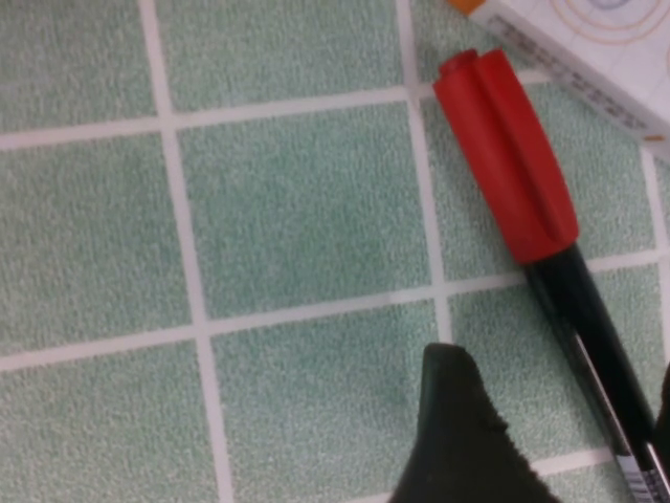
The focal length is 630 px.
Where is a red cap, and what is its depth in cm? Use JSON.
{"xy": [487, 107], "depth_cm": 11.1}
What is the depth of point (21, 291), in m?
0.107
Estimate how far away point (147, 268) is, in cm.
10.9
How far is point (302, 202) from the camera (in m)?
0.112
